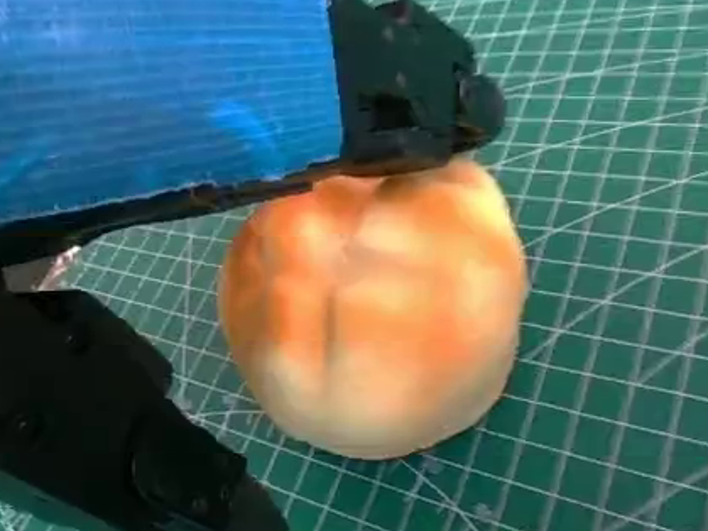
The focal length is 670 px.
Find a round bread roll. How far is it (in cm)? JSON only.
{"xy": [374, 310], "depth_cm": 12.7}
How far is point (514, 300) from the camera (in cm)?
13.6
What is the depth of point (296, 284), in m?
0.134
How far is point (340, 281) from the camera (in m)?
0.130
